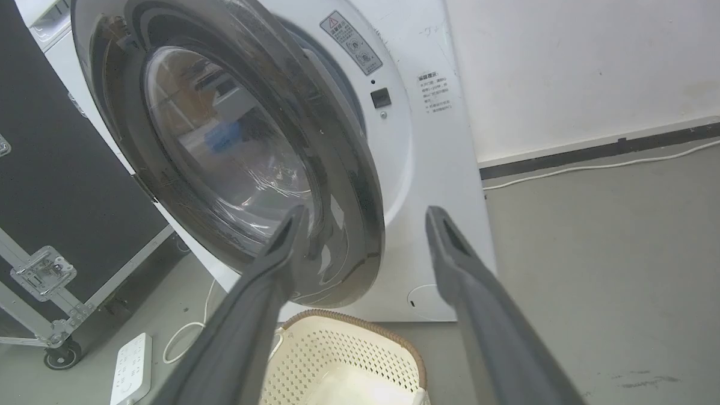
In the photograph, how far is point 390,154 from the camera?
419mm

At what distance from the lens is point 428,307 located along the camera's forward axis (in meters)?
0.576

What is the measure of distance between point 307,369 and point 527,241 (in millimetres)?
588

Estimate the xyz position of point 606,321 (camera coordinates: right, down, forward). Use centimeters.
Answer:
(44.0, 21.3, 51.4)

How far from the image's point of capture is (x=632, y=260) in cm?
58.4

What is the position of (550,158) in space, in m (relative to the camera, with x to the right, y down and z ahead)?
(0.577, -0.133, 0.884)

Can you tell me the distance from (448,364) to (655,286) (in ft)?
1.352

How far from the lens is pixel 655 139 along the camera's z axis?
0.781 m

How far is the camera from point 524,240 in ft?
2.387

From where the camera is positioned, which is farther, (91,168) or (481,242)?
(91,168)

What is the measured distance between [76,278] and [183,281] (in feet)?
1.132

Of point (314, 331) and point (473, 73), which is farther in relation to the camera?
point (473, 73)

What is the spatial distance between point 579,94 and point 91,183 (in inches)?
61.54

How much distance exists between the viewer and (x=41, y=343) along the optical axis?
2.706ft

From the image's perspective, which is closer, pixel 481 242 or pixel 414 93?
pixel 414 93

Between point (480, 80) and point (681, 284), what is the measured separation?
24.84 inches

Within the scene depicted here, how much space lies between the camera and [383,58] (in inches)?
13.73

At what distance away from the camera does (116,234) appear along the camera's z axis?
105.0cm

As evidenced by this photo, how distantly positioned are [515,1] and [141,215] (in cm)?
143.4

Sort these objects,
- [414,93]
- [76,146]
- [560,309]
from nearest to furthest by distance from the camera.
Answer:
[414,93], [560,309], [76,146]

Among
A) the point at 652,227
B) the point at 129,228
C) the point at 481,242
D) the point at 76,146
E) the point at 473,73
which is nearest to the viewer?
the point at 481,242

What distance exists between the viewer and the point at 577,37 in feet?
2.313

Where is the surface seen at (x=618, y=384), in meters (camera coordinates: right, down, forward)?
(0.397, 0.281, 0.435)
